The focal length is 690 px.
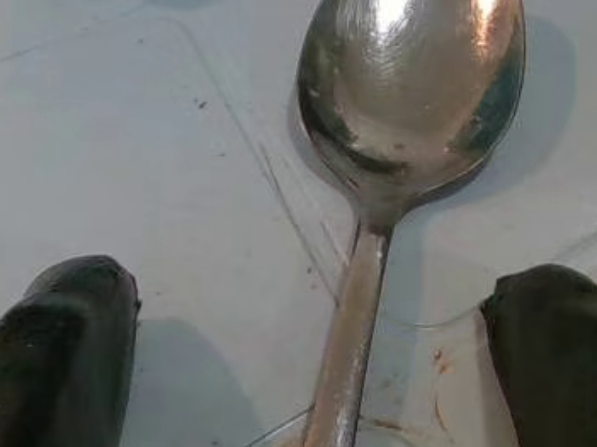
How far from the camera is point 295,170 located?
0.418 feet

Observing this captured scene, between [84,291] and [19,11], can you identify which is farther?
[19,11]

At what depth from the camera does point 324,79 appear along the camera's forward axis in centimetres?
12.3

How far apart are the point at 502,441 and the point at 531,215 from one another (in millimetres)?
41

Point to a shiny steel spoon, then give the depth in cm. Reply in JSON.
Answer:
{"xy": [409, 36], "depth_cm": 12.1}

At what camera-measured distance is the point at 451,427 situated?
0.330 ft

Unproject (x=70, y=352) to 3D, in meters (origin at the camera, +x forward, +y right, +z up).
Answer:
(0.072, -0.024, -0.014)

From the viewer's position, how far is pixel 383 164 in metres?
0.118

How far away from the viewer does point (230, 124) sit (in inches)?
5.33

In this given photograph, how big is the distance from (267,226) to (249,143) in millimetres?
20

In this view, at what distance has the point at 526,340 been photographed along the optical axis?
3.63 inches

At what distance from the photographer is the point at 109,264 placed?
96mm

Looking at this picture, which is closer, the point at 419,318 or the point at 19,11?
the point at 419,318

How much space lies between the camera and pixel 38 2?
0.537 ft

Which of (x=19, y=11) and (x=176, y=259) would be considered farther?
(x=19, y=11)

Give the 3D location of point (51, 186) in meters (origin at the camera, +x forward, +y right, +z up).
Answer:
(0.129, -0.047, 0.007)

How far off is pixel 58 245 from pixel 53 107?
3.6cm

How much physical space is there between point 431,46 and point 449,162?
0.020 metres
